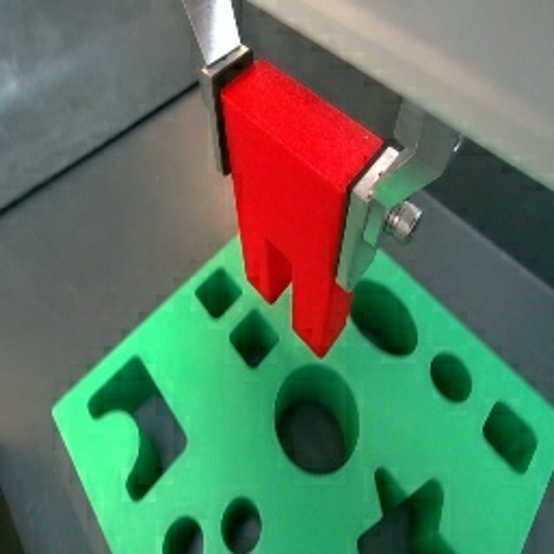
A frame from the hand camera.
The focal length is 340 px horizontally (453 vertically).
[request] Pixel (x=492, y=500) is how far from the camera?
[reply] 0.189 metres.
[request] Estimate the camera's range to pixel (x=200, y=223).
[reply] 0.345 metres.
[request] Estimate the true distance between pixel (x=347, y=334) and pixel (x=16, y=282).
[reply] 0.303 metres.
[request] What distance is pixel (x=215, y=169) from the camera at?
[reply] 0.381 metres.
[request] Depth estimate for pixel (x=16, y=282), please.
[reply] 0.313 metres.
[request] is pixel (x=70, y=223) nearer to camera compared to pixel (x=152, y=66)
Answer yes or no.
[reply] Yes.
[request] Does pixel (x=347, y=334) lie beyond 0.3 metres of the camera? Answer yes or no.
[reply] No.
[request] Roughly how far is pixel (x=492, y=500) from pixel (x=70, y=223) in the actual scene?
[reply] 0.392 metres.
